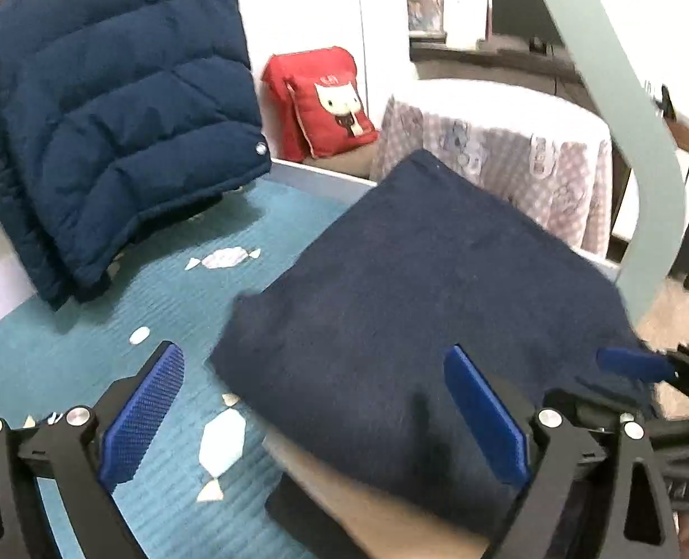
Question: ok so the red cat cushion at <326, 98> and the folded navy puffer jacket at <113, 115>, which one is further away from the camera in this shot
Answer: the red cat cushion

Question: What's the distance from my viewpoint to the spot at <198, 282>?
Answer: around 66.2 cm

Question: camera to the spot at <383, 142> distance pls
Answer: around 80.7 cm

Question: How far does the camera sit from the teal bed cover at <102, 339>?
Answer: around 54.5 cm

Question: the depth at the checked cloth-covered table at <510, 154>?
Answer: around 56.8 cm

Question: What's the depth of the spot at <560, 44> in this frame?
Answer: around 117.3 cm

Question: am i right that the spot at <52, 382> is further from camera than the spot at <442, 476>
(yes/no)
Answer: yes

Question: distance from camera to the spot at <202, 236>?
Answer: around 78.2 cm

